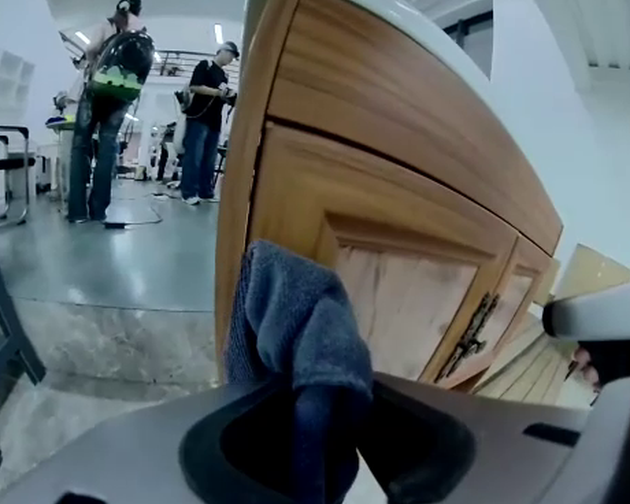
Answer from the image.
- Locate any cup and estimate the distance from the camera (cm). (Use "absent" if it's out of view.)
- absent
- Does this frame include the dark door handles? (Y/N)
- Y.
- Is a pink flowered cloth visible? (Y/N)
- N.
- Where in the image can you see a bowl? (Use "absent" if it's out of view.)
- absent
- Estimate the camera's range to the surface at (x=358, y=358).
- It's about 7.0 centimetres away.
